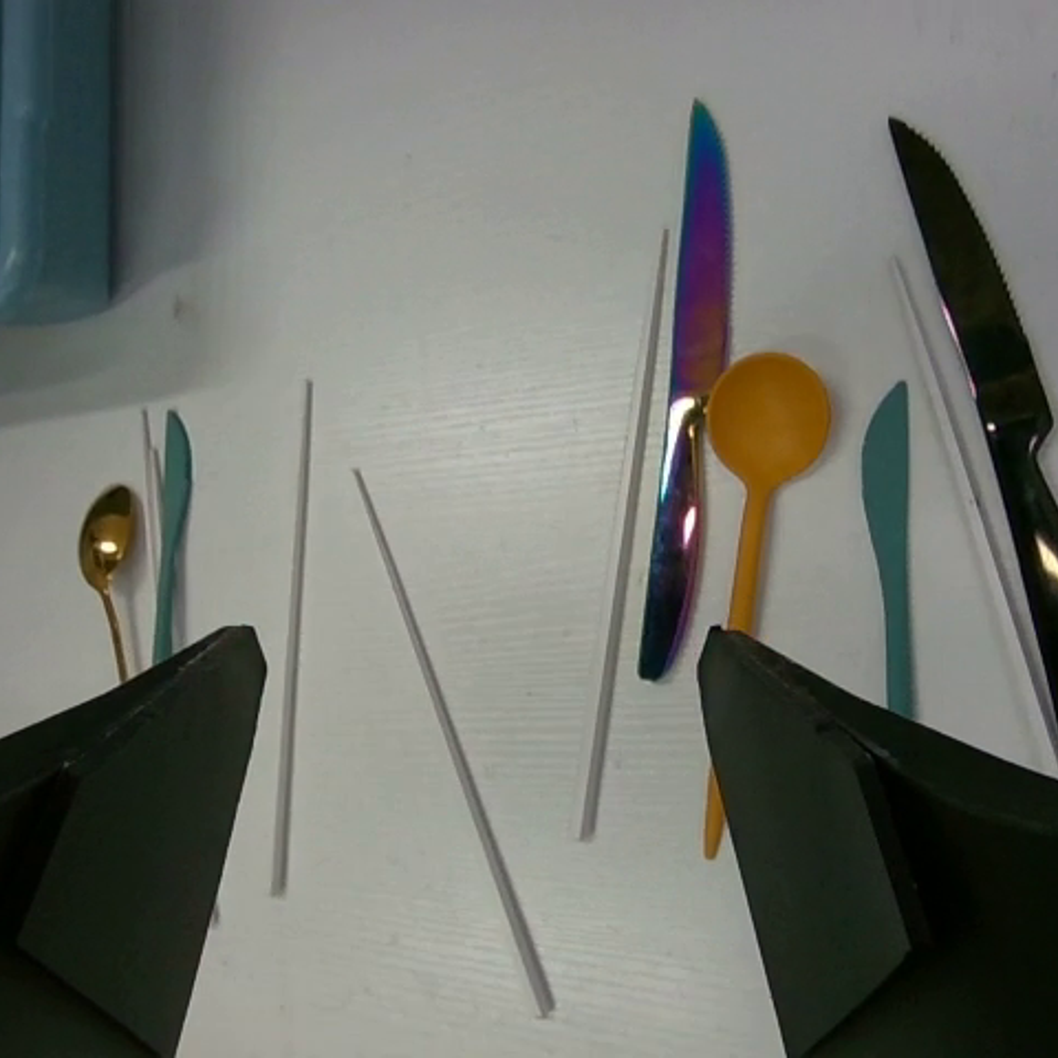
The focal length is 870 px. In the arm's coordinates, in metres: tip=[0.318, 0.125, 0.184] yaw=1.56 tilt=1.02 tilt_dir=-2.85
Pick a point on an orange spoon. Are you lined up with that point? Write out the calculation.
Orange spoon: pixel (770, 406)
Spot straight below the gripper: (707, 624)
Gap right in the picture ≈ 0.026 m
Gap up in the picture ≈ 0.073 m
Picture right, in the arm's axes = (cos(yaw), sin(yaw)) = (cos(1.56), sin(1.56)) = (0.011, 1.000)
Picture up, in the arm's axes = (-sin(yaw), cos(yaw)) = (-1.000, 0.011)
Move = gap right × picture right + gap up × picture up = 0.026 × (0.011, 1.000) + 0.073 × (-1.000, 0.011) = (-0.073, 0.027) m
Goal = tip + move = (0.318, 0.125) + (-0.073, 0.027) = (0.245, 0.152) m
Length of the move = √((-0.073)² + 0.027²) = 0.078 m
Lined up (within 0.02 m)? 0.078 ≥ 0.02, so no
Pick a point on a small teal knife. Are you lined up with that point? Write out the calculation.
Small teal knife: pixel (177, 494)
Spot straight below the gripper: (707, 624)
Gap right in the picture ≈ -0.255 m
Gap up in the picture ≈ 0.062 m
Picture right, in the arm's axes = (cos(yaw), sin(yaw)) = (cos(1.56), sin(1.56)) = (0.011, 1.000)
Picture up, in the arm's axes = (-sin(yaw), cos(yaw)) = (-1.000, 0.011)
Move = gap right × picture right + gap up × picture up = -0.255 × (0.011, 1.000) + 0.062 × (-1.000, 0.011) = (-0.065, -0.254) m
Goal = tip + move = (0.318, 0.125) + (-0.065, -0.254) = (0.253, -0.129) m
Length of the move = √((-0.065)² + (-0.254)²) = 0.262 m
Lined up (within 0.02 m)? 0.262 ≥ 0.02, so no
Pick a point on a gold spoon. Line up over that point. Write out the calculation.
Gold spoon: pixel (109, 530)
Spot straight below the gripper: (707, 624)
Gap right in the picture ≈ -0.297 m
Gap up in the picture ≈ 0.047 m
Picture right, in the arm's axes = (cos(yaw), sin(yaw)) = (cos(1.56), sin(1.56)) = (0.011, 1.000)
Picture up, in the arm's axes = (-sin(yaw), cos(yaw)) = (-1.000, 0.011)
Move = gap right × picture right + gap up × picture up = -0.297 × (0.011, 1.000) + 0.047 × (-1.000, 0.011) = (-0.050, -0.296) m
Goal = tip + move = (0.318, 0.125) + (-0.050, -0.296) = (0.268, -0.171) m
Length of the move = √((-0.050)² + (-0.296)²) = 0.300 m
Lined up before moving (within 0.02 m)? 0.300 ≥ 0.02, so no
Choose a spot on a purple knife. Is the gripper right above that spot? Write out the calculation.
Purple knife: pixel (706, 236)
Spot straight below the gripper: (707, 624)
Gap right in the picture ≈ 0.004 m
Gap up in the picture ≈ 0.141 m
Picture right, in the arm's axes = (cos(yaw), sin(yaw)) = (cos(1.56), sin(1.56)) = (0.011, 1.000)
Picture up, in the arm's axes = (-sin(yaw), cos(yaw)) = (-1.000, 0.011)
Move = gap right × picture right + gap up × picture up = 0.004 × (0.011, 1.000) + 0.141 × (-1.000, 0.011) = (-0.141, 0.006) m
Goal = tip + move = (0.318, 0.125) + (-0.141, 0.006) = (0.177, 0.131) m
Length of the move = √((-0.141)² + 0.006²) = 0.141 m
Lined up (within 0.02 m)? 0.141 ≥ 0.02, so no
